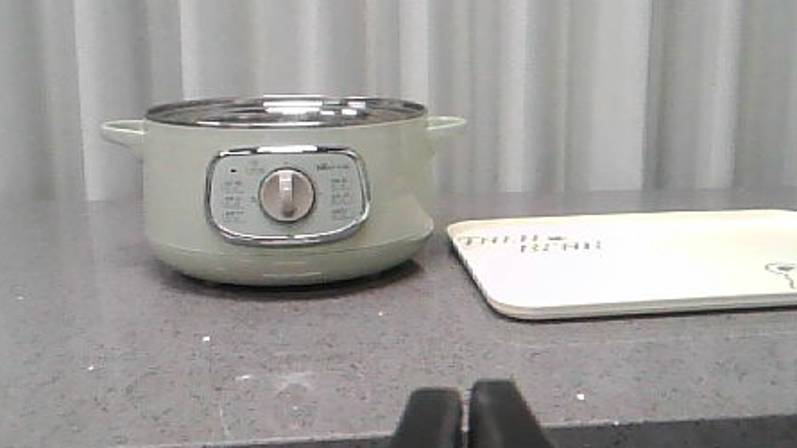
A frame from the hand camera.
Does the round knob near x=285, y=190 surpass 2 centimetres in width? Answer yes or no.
Yes.
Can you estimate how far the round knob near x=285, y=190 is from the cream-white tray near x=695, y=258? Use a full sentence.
Between the cream-white tray near x=695, y=258 and the round knob near x=285, y=190, the distance is 364 millimetres.
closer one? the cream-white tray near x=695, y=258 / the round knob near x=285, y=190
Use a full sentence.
The nearer to the camera, of the cream-white tray near x=695, y=258 and the round knob near x=285, y=190, is the round knob.
